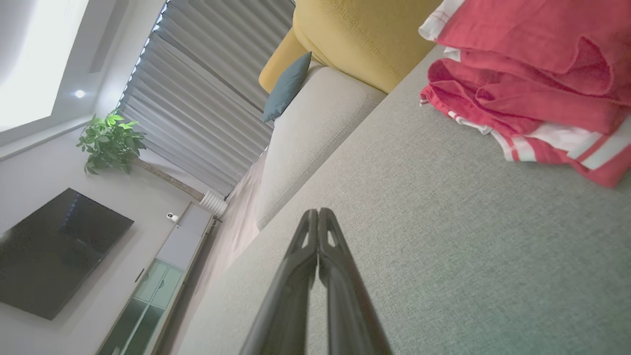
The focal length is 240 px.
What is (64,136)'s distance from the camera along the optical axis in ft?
9.491

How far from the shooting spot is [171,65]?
328.1 cm

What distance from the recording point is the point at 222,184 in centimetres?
430.2

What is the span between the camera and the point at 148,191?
323.4 centimetres

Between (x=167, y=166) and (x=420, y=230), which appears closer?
(x=420, y=230)

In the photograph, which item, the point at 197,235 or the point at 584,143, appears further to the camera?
the point at 197,235

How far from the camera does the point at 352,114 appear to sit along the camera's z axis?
2.062ft

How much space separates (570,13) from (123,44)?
4.405m

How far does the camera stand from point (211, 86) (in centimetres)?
345.6

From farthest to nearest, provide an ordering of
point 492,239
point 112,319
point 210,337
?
point 112,319 > point 210,337 > point 492,239

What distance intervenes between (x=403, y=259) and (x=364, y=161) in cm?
16.3

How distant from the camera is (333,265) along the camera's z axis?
0.243 ft

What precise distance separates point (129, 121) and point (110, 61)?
31.08 inches

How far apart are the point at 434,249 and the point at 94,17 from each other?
3910 mm

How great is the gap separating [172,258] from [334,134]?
8.251ft

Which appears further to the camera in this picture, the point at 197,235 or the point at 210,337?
the point at 197,235

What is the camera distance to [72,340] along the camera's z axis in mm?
1771

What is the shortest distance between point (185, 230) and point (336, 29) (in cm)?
290.2

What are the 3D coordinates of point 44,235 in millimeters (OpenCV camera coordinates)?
(-2415, 344, 2041)

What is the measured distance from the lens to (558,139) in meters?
0.145

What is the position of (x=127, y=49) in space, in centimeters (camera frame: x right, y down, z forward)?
(-248.8, -196.5, 309.6)

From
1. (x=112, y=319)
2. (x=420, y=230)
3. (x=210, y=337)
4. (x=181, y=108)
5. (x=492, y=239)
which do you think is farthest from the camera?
(x=181, y=108)

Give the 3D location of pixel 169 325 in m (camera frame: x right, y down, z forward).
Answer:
(-1.500, 1.314, 2.437)
